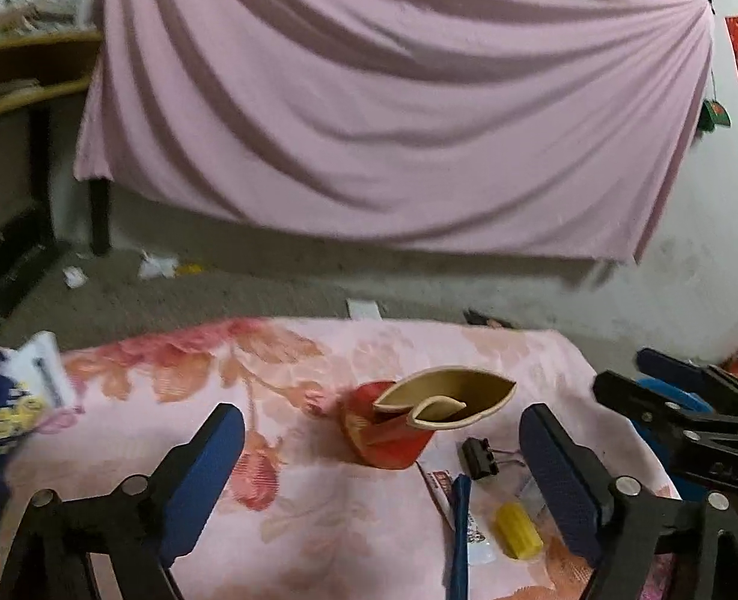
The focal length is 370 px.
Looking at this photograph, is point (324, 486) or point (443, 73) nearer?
point (324, 486)

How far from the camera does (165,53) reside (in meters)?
0.641

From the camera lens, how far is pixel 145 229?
1.013m

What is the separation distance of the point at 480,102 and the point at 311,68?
0.439 metres

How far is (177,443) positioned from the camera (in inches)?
5.74

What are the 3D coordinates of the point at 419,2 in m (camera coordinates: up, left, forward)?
(0.733, -0.119, 0.684)

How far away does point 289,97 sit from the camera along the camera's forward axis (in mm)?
782

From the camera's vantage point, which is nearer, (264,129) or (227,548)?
(227,548)

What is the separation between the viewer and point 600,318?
134.3 cm

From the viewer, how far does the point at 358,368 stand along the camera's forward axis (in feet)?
0.731

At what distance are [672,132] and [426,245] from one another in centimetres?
94.6

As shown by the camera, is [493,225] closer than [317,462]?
No

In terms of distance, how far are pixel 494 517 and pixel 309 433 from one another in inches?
4.17

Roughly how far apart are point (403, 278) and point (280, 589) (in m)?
1.111

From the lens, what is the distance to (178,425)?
0.154 metres

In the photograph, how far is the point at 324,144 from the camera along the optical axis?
0.850 m

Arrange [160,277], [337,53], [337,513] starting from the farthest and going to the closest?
[160,277] → [337,53] → [337,513]

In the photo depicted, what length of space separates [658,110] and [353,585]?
4.439 ft

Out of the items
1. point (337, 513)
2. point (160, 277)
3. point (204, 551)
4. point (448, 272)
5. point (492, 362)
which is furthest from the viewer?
point (448, 272)

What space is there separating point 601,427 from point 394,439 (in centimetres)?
18.7

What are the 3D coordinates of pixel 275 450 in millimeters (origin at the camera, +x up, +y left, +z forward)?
(-72, 45, 163)

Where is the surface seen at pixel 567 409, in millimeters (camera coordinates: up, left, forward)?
(-81, -148, 239)

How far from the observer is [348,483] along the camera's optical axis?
0.522 ft
